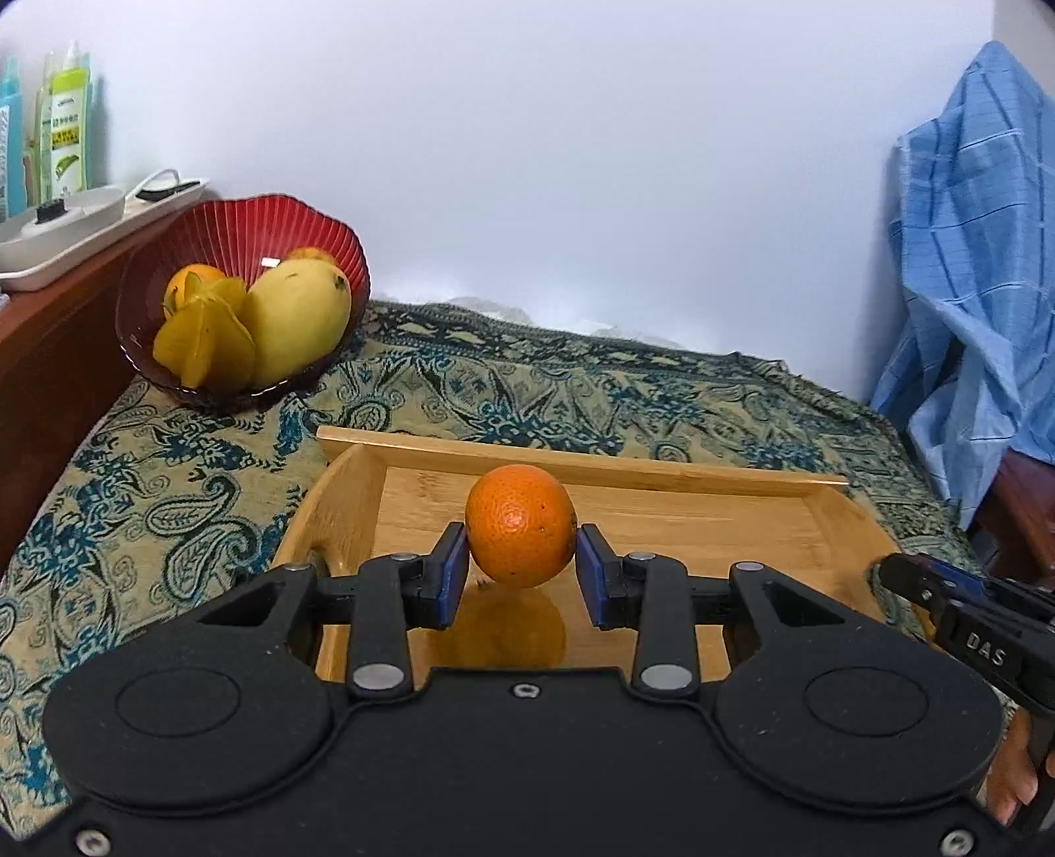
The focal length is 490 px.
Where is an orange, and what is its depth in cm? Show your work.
Position in the image: (518, 510)
Opposite edges: (513, 465), (529, 587)
Span in pixels = sqrt((529 - 513)**2 + (587 - 465)**2) = 123 px
Physical span ~ 3.8 cm
Depth = focal length * physical span / span in pixels = 490 * 3.8 / 123 = 15.1 cm
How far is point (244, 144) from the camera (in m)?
0.448
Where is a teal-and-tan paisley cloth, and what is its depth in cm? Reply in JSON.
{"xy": [173, 498], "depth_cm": 24.5}
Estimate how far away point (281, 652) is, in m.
0.061
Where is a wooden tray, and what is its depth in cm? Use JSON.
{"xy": [390, 492], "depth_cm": 27.1}
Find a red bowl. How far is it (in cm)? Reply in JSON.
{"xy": [225, 233], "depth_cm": 38.2}
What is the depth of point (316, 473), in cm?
27.6
